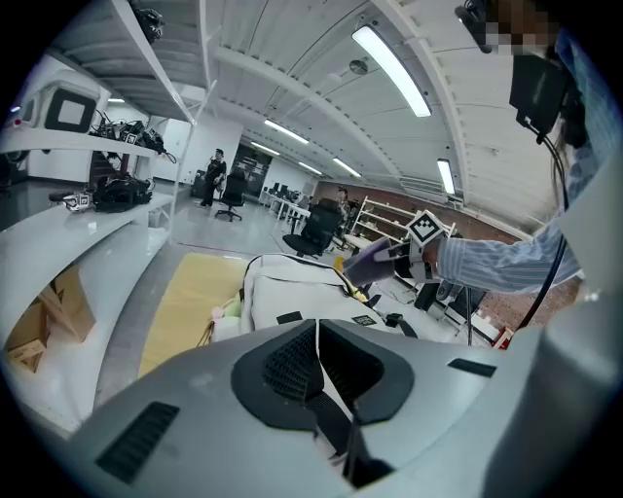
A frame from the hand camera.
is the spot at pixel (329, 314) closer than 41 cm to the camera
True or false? true
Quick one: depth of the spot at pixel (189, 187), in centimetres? approx. 356.1 cm
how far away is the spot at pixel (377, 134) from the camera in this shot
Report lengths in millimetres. approx. 2511 mm
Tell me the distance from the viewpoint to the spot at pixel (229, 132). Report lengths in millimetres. approx. 3681 mm
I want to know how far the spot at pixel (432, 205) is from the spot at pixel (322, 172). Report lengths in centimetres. approx. 387.2 cm
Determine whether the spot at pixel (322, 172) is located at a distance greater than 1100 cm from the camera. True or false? false
